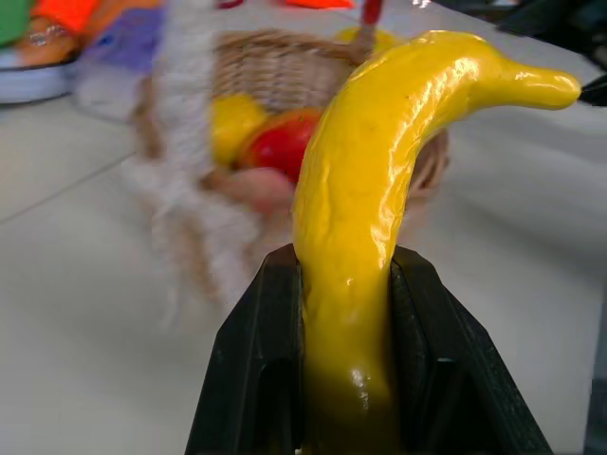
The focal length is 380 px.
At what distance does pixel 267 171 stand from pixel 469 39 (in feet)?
0.46

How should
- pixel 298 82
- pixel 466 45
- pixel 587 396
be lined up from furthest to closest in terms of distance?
pixel 298 82 → pixel 587 396 → pixel 466 45

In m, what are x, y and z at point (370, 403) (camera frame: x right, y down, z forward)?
(0.012, 0.032, 0.067)

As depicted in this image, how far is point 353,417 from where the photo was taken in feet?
0.22

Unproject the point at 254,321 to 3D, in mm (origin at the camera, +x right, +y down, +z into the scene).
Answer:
(-8, 15, 62)

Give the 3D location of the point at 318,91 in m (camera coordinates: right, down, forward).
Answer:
(0.012, -0.117, 0.316)

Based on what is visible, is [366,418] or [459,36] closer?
[366,418]

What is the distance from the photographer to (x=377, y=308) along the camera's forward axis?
0.07 metres

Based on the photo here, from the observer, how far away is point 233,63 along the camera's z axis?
0.29 m

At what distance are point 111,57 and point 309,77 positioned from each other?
18.5cm

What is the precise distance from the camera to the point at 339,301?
0.07 m

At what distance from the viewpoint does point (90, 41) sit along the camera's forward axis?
353 mm

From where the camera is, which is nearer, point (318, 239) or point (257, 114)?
point (318, 239)

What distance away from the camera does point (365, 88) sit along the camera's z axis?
88mm

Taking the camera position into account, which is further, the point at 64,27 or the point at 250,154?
the point at 64,27

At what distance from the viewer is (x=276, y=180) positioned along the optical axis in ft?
0.71

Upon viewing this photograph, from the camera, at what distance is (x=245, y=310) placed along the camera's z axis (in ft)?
0.21

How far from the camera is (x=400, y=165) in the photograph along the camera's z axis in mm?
82

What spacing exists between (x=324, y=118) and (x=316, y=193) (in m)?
0.02

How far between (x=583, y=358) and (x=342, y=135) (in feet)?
0.88

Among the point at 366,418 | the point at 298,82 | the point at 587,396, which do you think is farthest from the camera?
the point at 298,82

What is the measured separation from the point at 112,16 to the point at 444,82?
38.1 centimetres
